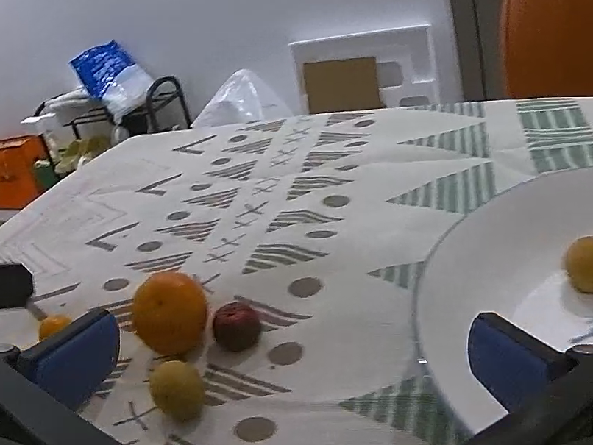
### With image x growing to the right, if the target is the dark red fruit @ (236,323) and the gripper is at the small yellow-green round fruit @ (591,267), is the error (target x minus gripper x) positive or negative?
Negative.

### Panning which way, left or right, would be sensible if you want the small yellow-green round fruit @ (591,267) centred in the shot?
Right.

